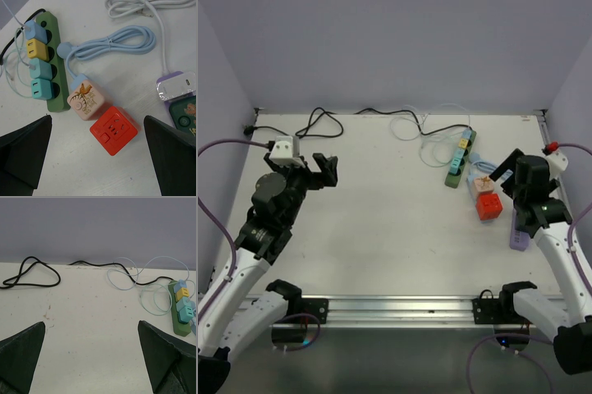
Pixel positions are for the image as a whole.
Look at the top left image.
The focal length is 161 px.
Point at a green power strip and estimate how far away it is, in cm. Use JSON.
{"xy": [58, 102], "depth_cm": 35.8}
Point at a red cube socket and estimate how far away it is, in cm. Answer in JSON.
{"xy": [114, 130], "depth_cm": 25.2}
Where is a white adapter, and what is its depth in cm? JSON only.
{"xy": [177, 85], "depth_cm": 22.5}
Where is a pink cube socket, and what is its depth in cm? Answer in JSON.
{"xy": [85, 100], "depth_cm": 27.3}
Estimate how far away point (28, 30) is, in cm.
34.6
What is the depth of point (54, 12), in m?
0.418
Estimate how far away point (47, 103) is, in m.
0.368
